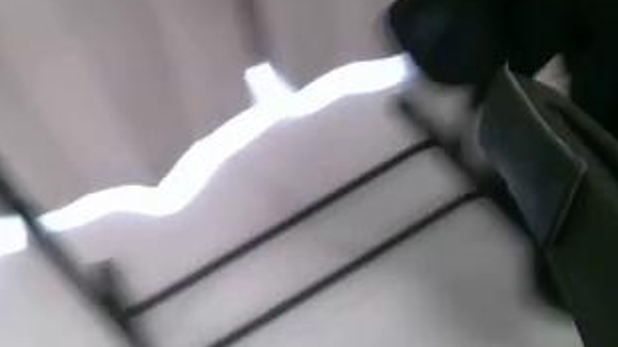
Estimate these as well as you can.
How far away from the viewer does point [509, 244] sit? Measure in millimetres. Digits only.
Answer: 1222
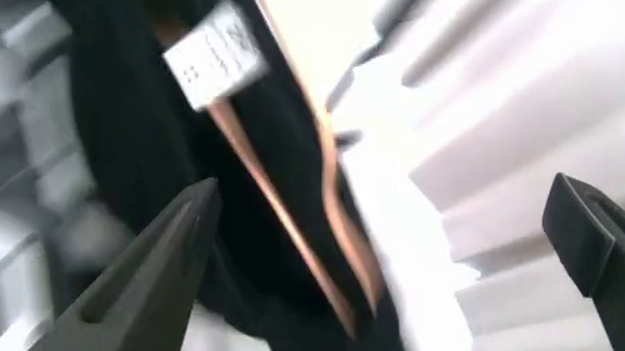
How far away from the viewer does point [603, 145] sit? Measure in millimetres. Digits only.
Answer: 787
